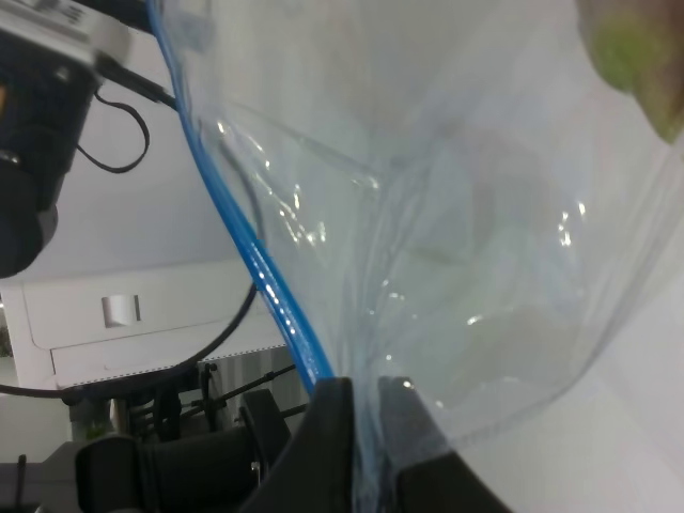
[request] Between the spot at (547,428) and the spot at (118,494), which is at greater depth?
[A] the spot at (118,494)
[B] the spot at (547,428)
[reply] B
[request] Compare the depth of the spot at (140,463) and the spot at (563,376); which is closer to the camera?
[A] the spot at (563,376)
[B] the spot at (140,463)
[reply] B
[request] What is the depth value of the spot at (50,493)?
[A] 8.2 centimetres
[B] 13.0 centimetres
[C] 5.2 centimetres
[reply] A
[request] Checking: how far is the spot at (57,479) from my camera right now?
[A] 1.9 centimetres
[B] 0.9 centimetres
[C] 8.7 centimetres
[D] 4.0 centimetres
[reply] C
